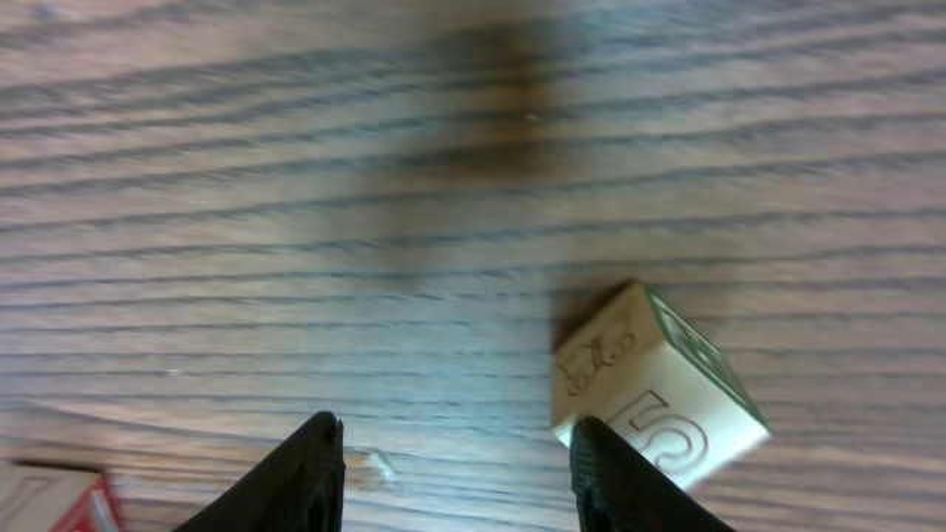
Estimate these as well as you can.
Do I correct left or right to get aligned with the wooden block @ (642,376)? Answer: Right.
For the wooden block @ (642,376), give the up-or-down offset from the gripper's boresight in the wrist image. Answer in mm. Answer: 12 millimeters up.
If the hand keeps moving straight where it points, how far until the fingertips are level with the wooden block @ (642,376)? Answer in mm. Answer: Around 5 millimeters.
